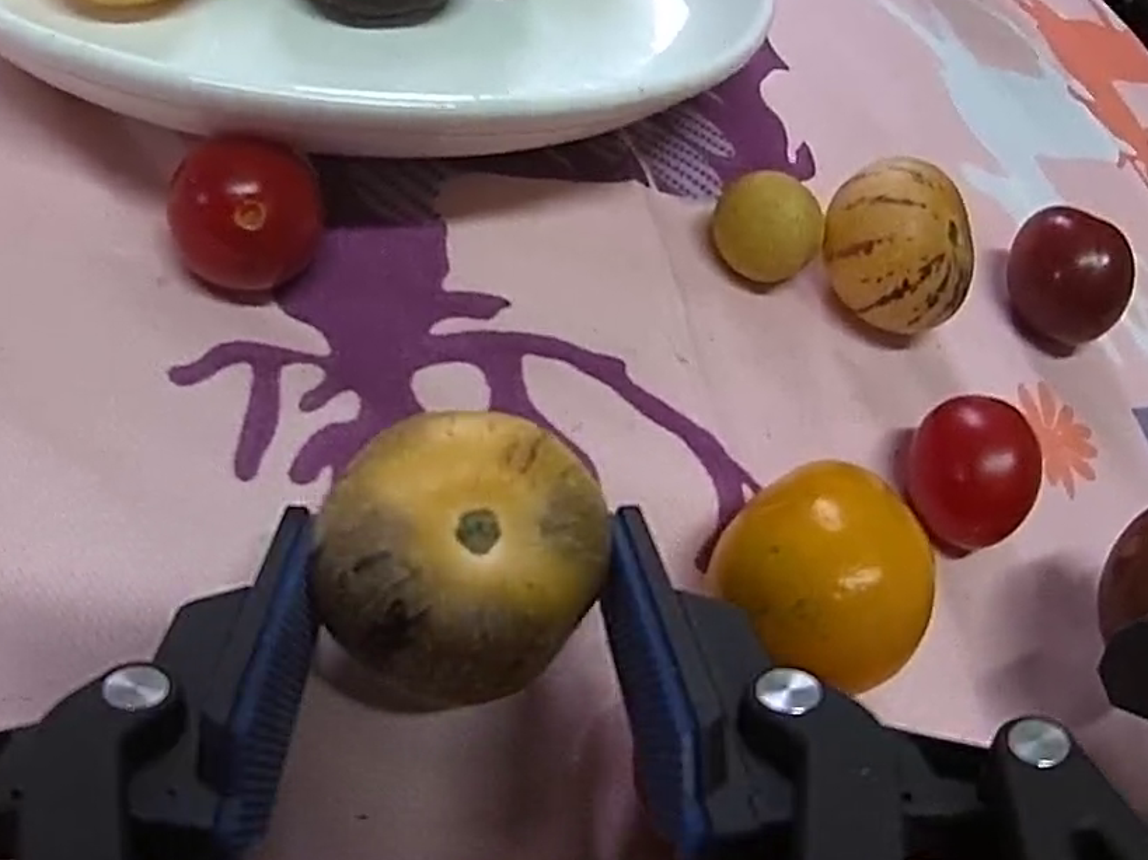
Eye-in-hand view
Suppose a fan blew on the orange tomato at (824, 576) from the side that faces the centre of the picture. Which way would it get pushed, left or right?
right
If the red tomato at (246, 212) and the orange tomato at (824, 576) swapped places, would the red tomato at (246, 212) end up farther left in the picture?
no
To get the red tomato at (246, 212) sharp after focusing on the yellow-brown round fruit at (460, 576), would the focus have to move closer in?
no
If the yellow-brown round fruit at (460, 576)'s image x-coordinate (increasing rightward) were mistakenly reported using the striped melon at (897, 247)'s, would the value be too small or too large?
too large
Suppose the frame were flipped horizontally; would the yellow-brown round fruit at (460, 576) then be leftward of the striped melon at (897, 247)?
no
Moving your eyes downward from the top of the picture, which do you hit first: the red tomato at (246, 212) or the yellow-brown round fruit at (460, 576)?
the red tomato
